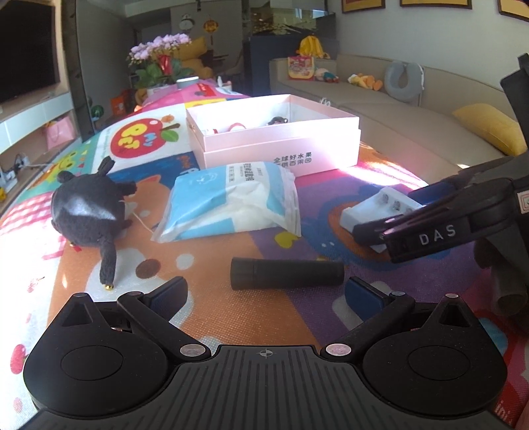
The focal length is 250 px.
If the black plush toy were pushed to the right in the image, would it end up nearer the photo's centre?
yes
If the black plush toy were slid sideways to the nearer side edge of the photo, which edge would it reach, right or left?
left
